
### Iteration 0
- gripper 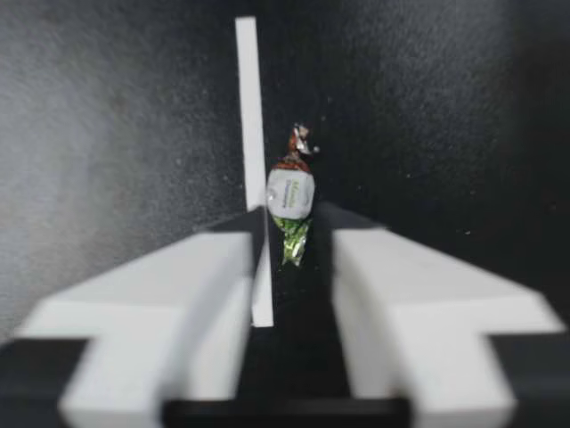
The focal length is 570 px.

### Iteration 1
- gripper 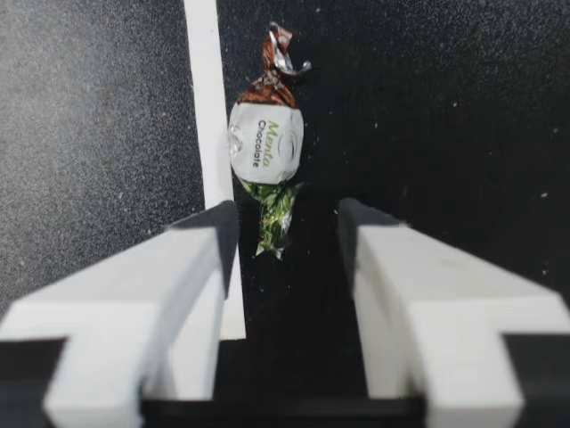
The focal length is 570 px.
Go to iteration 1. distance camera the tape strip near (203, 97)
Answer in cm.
The camera's distance to the tape strip near (203, 97) comes out to 16.1 centimetres.

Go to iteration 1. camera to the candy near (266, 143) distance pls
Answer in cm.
The candy near (266, 143) sits 15.4 centimetres from the camera.

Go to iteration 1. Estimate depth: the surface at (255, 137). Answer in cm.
The surface at (255, 137) is at a depth of 15.4 centimetres.

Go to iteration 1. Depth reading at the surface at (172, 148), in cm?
In camera coordinates, the surface at (172, 148) has a depth of 16.3 centimetres.

